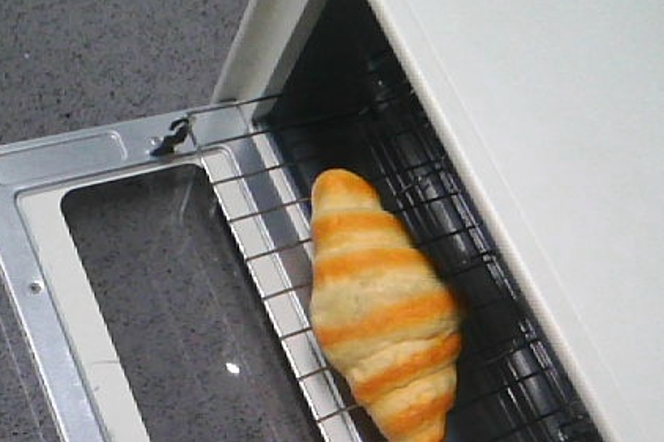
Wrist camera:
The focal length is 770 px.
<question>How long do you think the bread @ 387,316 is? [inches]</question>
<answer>4.7 inches</answer>
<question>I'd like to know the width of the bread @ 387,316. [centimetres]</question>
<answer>6.5 centimetres</answer>
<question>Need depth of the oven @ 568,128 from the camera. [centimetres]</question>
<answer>33.1 centimetres</answer>
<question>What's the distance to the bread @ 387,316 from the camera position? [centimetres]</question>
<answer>36.3 centimetres</answer>
